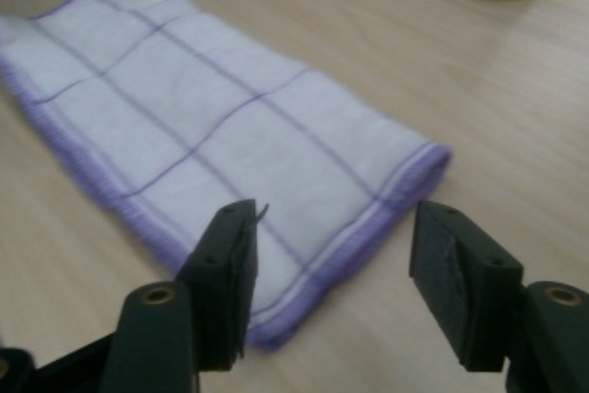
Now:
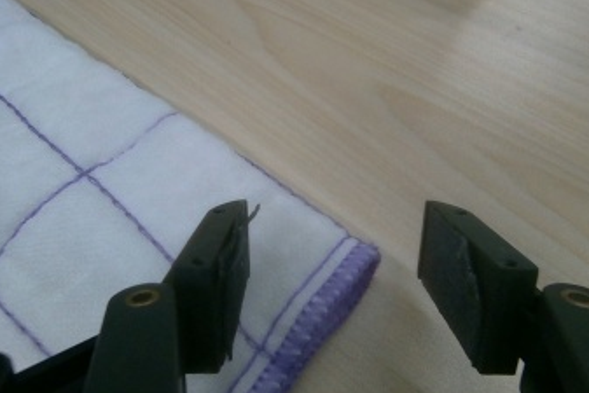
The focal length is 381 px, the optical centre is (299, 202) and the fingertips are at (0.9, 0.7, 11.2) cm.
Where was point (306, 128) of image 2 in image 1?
[395, 89]
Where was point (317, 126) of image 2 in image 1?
[403, 89]
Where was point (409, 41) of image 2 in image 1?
[469, 39]
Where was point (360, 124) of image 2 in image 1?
[434, 89]
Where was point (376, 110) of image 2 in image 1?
[445, 81]
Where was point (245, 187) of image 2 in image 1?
[359, 112]
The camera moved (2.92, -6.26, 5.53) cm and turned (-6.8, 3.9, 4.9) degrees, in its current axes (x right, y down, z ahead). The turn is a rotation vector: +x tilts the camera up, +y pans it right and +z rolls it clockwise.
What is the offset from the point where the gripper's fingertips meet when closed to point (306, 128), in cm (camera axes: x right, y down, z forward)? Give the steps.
Match in image 1: (395, 89)
Lens distortion: small
Without the rotation = (395, 89) rotated by (6.8, -3.9, -4.9) degrees = (359, 33)
Shift in y = 33 − 128 = -95 px
Pixels from centre = 33 − 202 = -169 px
Depth = (focal length × move down − pixels from centre × move ahead) ÷ shift = (381 × (-6.26) − (-169) × 5.53) ÷ (-95) = (-2385.06 − (-934.57)) ÷ (-95) = -1450.49 ÷ (-95) = 15.3 cm
Right of the camera = (x − centre x) × depth ÷ focal length = (306 − 299) × 15.3 ÷ 381 = 0.3 cm
Down from the camera = (y − centre y) × depth ÷ focal length = (128 − 202) × 15.3 ÷ 381 = -3.0 cm
Offset = (right, down, depth) − fingertips = (0.3, -3.0, 15.3) − (0.9, 0.7, 11.2) = (-0.6, -3.7, 4.1) cm
Between the fingers? no
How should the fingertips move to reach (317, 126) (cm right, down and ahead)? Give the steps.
Match in image 1: (403, 89)
Lens distortion: small
Without the rotation = (403, 89) rotated by (6.8, -3.9, -4.9) degrees = (367, 32)
Shift in y = 32 − 126 = -94 px
Pixels from centre = 32 − 202 = -170 px
Depth = (focal length × move down − pixels from centre × move ahead) ÷ shift = (381 × (-6.26) − (-170) × 5.53) ÷ (-94) = (-2385.06 − (-940.1)) ÷ (-94) = -1444.96 ÷ (-94) = 15.4 cm
Right of the camera = (x − centre x) × depth ÷ focal length = (317 − 299) × 15.4 ÷ 381 = 0.7 cm
Down from the camera = (y − centre y) × depth ÷ focal length = (126 − 202) × 15.4 ÷ 381 = -3.1 cm
Offset = (right, down, depth) − fingertips = (0.7, -3.1, 15.4) − (0.9, 0.7, 11.2) = (-0.2, -3.8, 4.2) cm
Between the fingers? no
